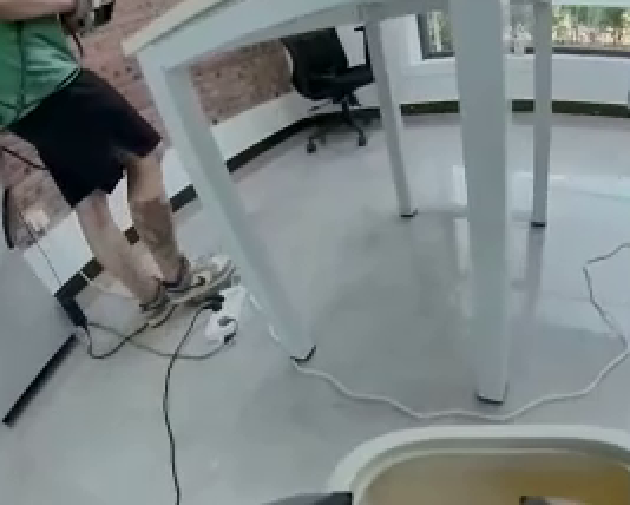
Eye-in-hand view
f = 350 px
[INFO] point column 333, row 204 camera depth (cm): 160.2
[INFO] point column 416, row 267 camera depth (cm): 102.7
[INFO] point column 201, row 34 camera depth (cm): 47.3
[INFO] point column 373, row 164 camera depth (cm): 189.1
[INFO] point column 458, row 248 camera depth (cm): 104.0
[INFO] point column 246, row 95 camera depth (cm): 274.1
